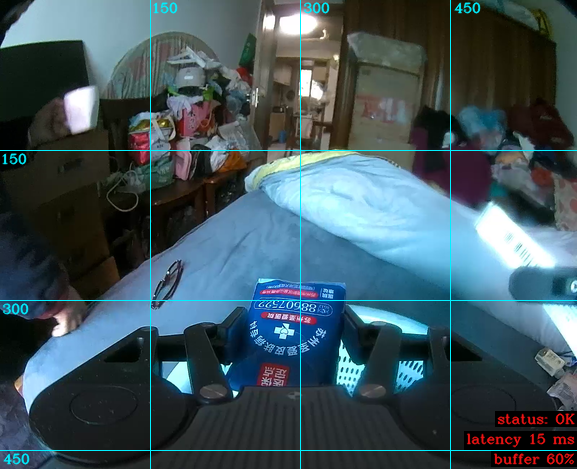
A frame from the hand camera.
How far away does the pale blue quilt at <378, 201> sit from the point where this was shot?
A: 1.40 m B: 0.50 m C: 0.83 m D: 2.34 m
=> C: 0.83 m
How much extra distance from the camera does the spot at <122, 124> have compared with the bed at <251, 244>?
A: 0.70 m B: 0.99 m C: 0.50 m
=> C: 0.50 m
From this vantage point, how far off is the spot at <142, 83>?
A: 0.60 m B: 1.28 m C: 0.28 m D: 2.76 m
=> B: 1.28 m
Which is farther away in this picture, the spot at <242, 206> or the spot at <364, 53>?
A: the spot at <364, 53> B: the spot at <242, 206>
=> A: the spot at <364, 53>
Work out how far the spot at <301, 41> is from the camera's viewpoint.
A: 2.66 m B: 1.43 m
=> A: 2.66 m
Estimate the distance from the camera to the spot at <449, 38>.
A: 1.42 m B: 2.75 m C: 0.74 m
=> A: 1.42 m
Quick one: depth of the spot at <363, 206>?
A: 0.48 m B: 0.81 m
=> B: 0.81 m
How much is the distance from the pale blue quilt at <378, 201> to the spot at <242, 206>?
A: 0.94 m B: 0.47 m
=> B: 0.47 m
